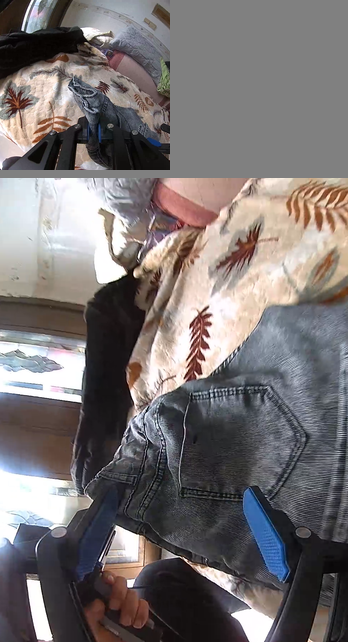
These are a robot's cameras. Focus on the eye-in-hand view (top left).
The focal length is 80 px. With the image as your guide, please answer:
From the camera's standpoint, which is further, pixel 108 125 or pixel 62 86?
pixel 62 86

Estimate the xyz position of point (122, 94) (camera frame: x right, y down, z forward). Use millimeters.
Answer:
(193, 49, 384)

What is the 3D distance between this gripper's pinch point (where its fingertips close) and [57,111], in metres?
0.109

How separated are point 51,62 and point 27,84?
0.173 metres

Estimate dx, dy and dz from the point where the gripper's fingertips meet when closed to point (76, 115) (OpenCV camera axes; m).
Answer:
(-0.035, 0.040, 0.080)

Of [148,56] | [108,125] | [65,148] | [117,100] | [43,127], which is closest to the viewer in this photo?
[65,148]

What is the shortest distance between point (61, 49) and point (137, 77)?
2.108 ft

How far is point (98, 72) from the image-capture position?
450 millimetres

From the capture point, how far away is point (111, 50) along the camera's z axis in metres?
0.646

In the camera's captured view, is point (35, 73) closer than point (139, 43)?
Yes

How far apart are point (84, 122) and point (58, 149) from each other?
4.6 centimetres

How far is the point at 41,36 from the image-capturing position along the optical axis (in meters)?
0.262

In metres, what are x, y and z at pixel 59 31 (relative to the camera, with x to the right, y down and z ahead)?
(-0.134, -0.272, 0.328)

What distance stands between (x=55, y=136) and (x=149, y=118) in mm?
471

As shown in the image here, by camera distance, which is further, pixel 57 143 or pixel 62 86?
pixel 62 86

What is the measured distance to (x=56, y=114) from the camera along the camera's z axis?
0.183 m

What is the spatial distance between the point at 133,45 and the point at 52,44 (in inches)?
24.40

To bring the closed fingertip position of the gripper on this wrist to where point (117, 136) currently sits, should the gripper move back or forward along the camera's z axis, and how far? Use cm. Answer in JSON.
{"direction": "back", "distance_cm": 6.9}

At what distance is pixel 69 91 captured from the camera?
0.262m

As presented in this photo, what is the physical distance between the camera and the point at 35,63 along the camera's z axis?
29.0 cm

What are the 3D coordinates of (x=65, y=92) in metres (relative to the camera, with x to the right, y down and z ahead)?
(-0.063, 0.024, 0.250)

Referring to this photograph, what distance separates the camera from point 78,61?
434 millimetres

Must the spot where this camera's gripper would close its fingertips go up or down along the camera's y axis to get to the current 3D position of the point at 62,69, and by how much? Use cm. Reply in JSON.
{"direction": "up", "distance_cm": 10.7}

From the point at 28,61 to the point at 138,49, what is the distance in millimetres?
756

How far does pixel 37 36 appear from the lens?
249 mm

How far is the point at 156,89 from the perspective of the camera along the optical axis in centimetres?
54.8

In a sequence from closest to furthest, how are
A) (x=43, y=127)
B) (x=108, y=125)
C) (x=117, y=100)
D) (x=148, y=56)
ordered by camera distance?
1. (x=108, y=125)
2. (x=43, y=127)
3. (x=117, y=100)
4. (x=148, y=56)
